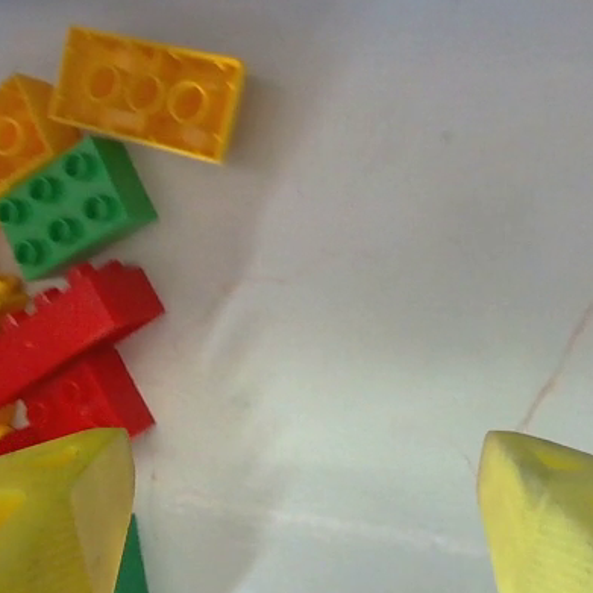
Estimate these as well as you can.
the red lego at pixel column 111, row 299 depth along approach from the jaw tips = 3.6 in
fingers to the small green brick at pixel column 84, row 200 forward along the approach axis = 4.3 in
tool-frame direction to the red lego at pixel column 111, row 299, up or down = down
